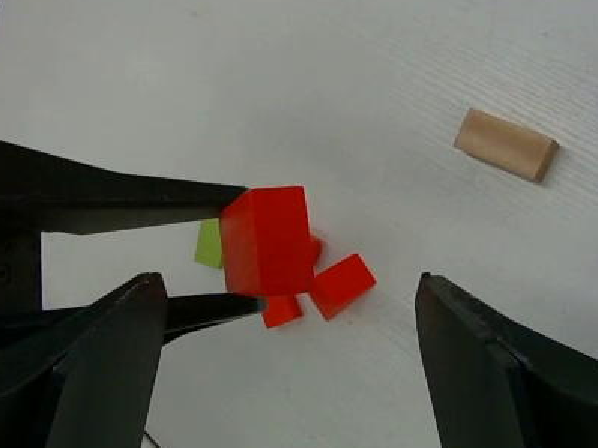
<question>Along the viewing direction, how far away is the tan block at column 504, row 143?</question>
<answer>roughly 32.8 centimeters</answer>
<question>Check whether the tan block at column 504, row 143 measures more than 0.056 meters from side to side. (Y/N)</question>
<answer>N</answer>
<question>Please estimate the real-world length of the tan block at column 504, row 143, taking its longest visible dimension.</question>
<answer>roughly 5.2 centimeters</answer>
